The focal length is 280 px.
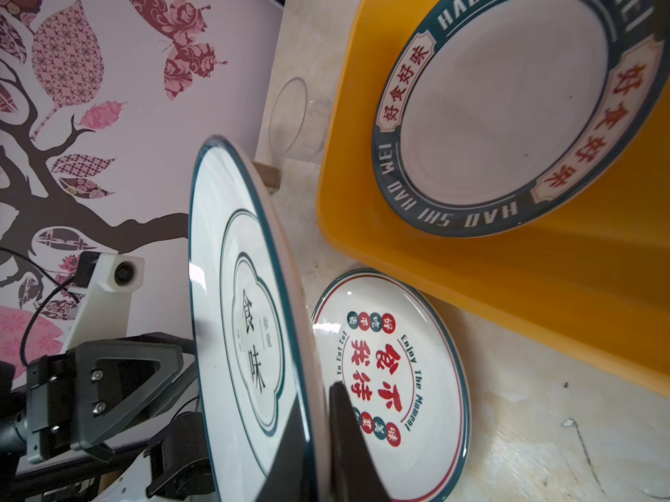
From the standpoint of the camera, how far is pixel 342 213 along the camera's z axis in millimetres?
293

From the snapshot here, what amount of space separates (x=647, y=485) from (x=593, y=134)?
178 millimetres

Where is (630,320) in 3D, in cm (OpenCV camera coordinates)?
(15.3, 3.4, 15.5)

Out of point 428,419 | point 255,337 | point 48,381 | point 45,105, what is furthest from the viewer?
point 45,105

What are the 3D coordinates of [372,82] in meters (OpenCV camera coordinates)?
(0.037, -0.161, 0.281)

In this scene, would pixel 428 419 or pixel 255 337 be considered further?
pixel 428 419

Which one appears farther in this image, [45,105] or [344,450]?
[45,105]

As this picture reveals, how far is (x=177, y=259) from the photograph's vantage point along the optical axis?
61.7cm

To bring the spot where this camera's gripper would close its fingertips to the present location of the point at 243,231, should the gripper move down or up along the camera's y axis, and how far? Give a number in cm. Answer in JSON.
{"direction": "up", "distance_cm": 5.6}

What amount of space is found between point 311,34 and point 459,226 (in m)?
0.43

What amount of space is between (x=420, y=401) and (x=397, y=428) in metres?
0.04

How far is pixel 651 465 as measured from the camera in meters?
0.16

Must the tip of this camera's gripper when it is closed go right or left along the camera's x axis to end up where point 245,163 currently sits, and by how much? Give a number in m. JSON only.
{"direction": "left", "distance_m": 0.025}

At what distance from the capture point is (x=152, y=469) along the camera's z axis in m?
0.36

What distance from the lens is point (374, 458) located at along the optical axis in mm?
288

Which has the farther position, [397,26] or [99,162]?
[99,162]

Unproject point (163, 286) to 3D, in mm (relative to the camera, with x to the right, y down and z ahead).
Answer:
(-382, 74, 612)

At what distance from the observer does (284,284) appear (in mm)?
72

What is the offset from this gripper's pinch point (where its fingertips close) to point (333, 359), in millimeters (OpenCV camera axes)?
(2, 74, 246)

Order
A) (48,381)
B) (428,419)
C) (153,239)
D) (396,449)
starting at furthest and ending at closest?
(153,239)
(396,449)
(428,419)
(48,381)

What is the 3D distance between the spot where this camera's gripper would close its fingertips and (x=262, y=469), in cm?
9.0

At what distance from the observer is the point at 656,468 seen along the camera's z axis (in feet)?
0.53

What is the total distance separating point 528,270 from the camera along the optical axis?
0.663 ft

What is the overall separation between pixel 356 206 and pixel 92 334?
26.4cm

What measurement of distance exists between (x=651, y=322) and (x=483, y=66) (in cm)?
19.0

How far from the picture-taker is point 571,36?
17.7 cm

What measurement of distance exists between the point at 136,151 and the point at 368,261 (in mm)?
539
